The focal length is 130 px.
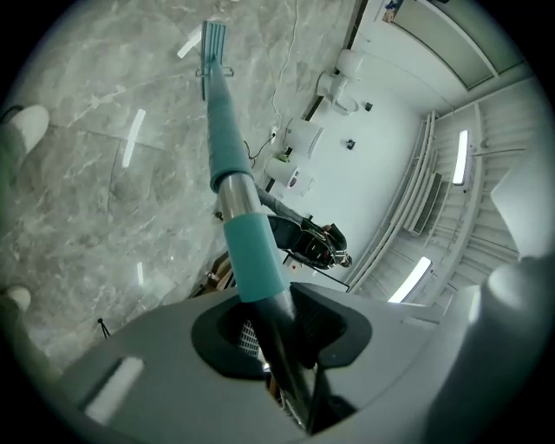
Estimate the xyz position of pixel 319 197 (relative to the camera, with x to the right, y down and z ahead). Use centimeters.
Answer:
(84.9, -48.4, 255.9)

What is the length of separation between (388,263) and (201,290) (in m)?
3.46

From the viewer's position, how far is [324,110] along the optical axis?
216.7cm

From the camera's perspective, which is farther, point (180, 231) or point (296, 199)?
point (296, 199)

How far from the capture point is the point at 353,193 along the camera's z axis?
2459 millimetres

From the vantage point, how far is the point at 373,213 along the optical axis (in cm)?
247.7

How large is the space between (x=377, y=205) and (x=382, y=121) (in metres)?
1.94

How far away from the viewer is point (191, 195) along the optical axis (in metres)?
0.74

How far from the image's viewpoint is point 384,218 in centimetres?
242.2

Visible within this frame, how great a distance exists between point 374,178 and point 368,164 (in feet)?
1.03

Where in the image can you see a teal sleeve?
(251, 251)

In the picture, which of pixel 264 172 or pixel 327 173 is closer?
pixel 264 172

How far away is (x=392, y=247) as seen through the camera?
87.20 inches

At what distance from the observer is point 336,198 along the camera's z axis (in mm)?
2523

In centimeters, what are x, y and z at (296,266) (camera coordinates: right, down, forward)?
(19.9, 49.1, 135.4)

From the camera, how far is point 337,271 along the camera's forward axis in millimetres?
2825

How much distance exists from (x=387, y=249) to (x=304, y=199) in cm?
202.9

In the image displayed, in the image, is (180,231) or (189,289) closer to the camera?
(180,231)
